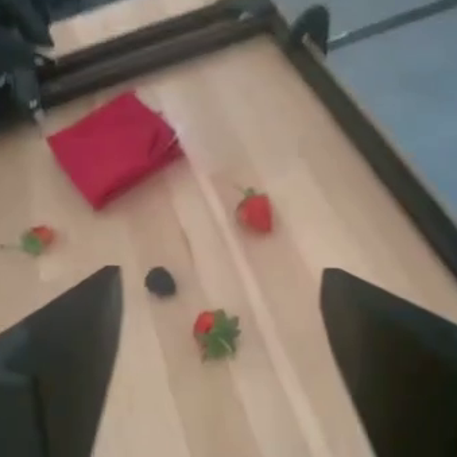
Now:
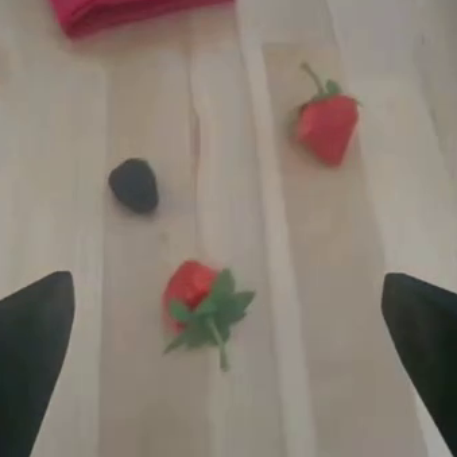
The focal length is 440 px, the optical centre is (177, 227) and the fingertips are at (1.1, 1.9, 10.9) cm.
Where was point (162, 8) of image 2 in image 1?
[146, 175]
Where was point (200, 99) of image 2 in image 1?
[182, 219]
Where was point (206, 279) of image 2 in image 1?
[211, 317]
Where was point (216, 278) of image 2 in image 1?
[216, 315]
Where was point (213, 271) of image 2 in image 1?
[214, 312]
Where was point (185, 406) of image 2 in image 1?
[222, 391]
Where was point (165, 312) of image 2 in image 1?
[196, 343]
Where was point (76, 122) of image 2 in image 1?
[117, 257]
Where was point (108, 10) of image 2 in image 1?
[117, 188]
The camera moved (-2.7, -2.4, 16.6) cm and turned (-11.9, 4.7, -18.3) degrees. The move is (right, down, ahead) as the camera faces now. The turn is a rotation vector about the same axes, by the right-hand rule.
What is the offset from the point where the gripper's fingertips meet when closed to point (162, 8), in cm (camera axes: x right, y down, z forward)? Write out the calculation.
Same point in image 1: (146, 175)
Lens distortion: small
Without the rotation = (146, 175) rotated by (11.9, -4.7, 18.3) degrees = (142, 66)
Disparity in y = 66 - 8 = 58 px
Pixels from centre = 66 - 227 = -161 px
Depth = (focal length * move down - pixels from centre * move ahead) / disparity = (440 * (-2.4) - (-161) * 16.6) / 58 = (-1056 - (-2672.6)) / 58 = 1616.6 / 58 = 27.9 cm
Right of the camera: about -1.0 cm
Down from the camera: about -14.1 cm
From the fingertips = (right, down, depth) - fingertips = (-1.0, -14.1, 27.9) - (1.1, 1.9, 10.9) = (-2.1, -16.0, 17.0) cm
Between the fingers? no
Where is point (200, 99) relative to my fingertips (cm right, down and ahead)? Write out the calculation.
Same point in image 1: (182, 219)
Lens distortion: small
Without the rotation = (182, 219) rotated by (11.9, -4.7, 18.3) degrees = (163, 124)
Disparity in x = 163 - 200 = -37 px
Pixels from centre = 163 - 177 = -14 px
Depth = (focal length * move right - pixels from centre * move ahead) / disparity = (440 * (-2.7) - (-14) * 16.6) / (-37) = (-1188 - (-232.4)) / (-37) = -955.6 / (-37) = 25.8 cm
Right of the camera = (x - centre x) * depth / focal length = (200 - 177) * 25.8 / 440 = 1.3 cm
Down from the camera = (y - centre y) * depth / focal length = (99 - 227) * 25.8 / 440 = -7.5 cm
From the fingertips = (right, down, depth) - fingertips = (1.3, -7.5, 25.8) - (1.1, 1.9, 10.9) = (0.2, -9.4, 14.9) cm
Between the fingers? no
